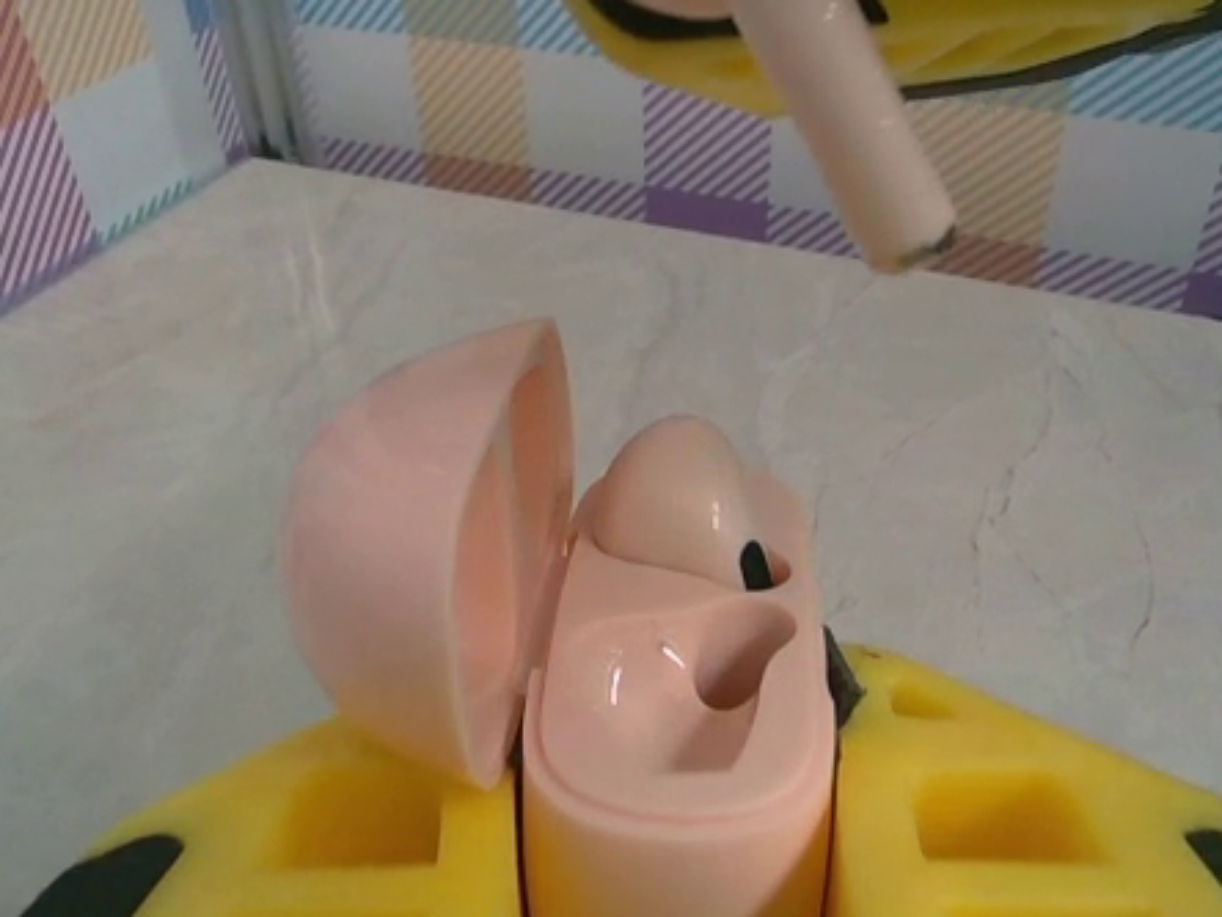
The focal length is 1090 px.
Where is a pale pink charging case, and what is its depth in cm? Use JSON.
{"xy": [458, 604], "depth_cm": 6.1}
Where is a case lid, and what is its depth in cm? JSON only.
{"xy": [427, 521], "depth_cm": 6.2}
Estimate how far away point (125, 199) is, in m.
0.706
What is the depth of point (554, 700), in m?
0.068
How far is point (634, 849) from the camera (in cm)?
6.0
